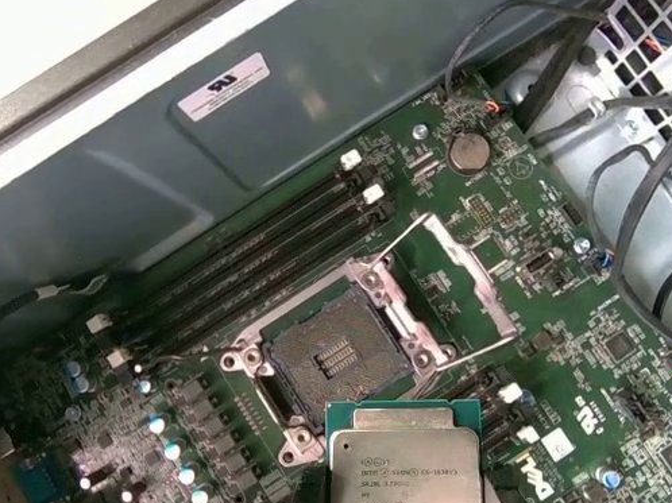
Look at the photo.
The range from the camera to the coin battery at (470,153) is 26.9 centimeters.
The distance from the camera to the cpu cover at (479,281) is 26.5 centimeters.
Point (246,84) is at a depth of 17.8 centimeters.
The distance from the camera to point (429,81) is 27.1 centimeters.
